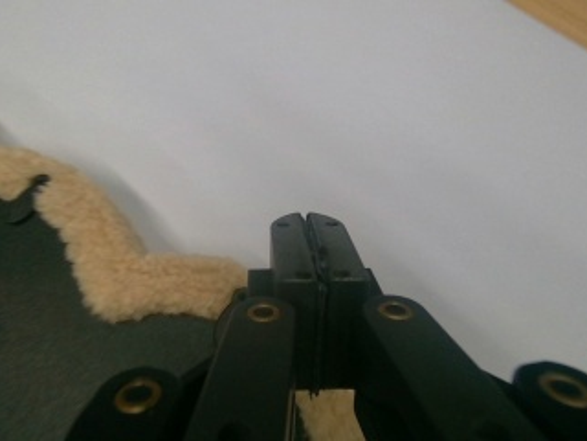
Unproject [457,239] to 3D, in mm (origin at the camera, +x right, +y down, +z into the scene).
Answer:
(74, 9, 185)

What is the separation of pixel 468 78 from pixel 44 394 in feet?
0.771

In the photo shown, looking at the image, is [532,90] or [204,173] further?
[532,90]

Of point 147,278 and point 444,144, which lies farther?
point 444,144

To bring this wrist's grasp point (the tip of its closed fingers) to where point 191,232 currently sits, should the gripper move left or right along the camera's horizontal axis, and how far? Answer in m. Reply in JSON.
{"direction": "left", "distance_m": 0.047}

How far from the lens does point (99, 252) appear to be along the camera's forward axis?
0.490 ft

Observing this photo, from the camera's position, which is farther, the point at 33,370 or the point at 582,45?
the point at 582,45

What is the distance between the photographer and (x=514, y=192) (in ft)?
0.641

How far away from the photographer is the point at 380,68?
214 mm

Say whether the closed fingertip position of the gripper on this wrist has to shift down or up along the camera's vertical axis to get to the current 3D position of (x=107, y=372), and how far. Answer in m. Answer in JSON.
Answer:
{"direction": "down", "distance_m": 0.043}

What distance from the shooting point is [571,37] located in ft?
0.765

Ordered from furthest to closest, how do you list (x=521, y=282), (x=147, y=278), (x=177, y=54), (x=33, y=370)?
1. (x=177, y=54)
2. (x=521, y=282)
3. (x=147, y=278)
4. (x=33, y=370)

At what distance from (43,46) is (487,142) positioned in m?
0.235

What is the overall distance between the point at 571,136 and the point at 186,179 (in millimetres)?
193

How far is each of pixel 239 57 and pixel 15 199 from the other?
0.416 ft

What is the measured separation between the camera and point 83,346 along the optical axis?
5.15 inches

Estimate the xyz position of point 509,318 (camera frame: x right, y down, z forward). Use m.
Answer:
(0.091, 0.042, 0.174)

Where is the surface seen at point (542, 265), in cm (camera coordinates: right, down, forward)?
(11.0, 2.0, 18.4)

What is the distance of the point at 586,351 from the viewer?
17.2 centimetres

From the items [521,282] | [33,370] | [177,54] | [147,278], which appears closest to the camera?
[33,370]

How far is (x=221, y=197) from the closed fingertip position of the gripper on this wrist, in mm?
80

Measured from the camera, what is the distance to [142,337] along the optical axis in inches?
5.36

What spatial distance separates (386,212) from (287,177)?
0.159 feet

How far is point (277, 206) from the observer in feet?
0.600

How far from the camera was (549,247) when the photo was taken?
0.187 meters

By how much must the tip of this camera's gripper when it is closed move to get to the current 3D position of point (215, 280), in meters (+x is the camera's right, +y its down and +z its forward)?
(-0.032, 0.017, 0.040)

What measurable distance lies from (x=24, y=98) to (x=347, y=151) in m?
0.164
